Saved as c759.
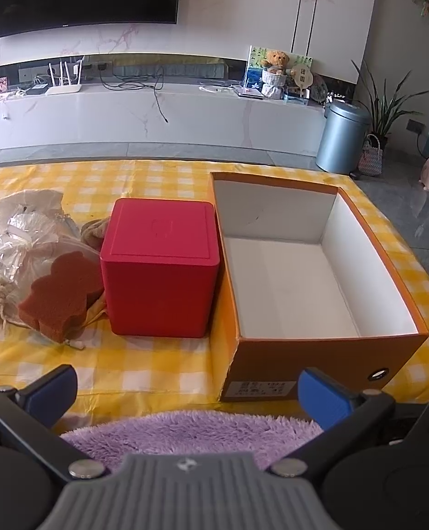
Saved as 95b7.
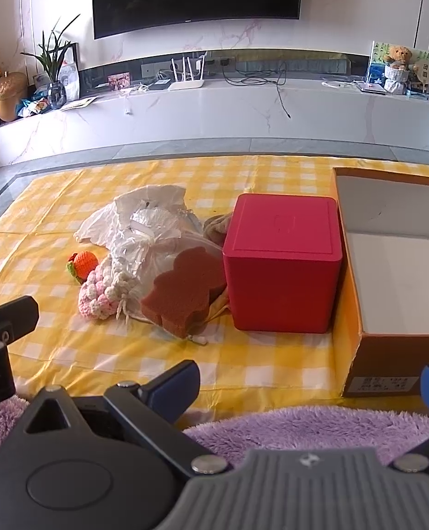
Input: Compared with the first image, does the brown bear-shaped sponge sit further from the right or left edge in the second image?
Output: left
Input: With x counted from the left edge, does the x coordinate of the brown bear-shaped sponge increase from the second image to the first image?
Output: no
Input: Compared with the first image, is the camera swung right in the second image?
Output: no
